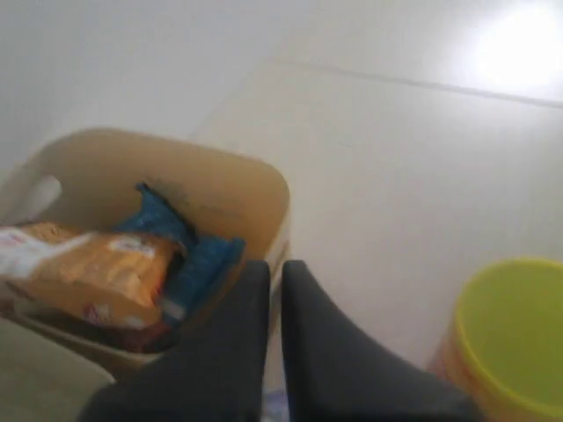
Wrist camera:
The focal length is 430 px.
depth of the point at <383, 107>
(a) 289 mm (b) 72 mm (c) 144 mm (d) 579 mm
(d)

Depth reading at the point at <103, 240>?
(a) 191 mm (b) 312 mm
(b)

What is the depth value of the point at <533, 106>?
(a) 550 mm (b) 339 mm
(a)

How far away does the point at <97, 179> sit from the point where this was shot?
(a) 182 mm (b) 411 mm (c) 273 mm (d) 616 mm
(b)

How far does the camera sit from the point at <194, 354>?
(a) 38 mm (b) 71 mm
(b)

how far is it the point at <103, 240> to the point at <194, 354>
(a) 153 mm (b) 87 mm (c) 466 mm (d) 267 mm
(d)

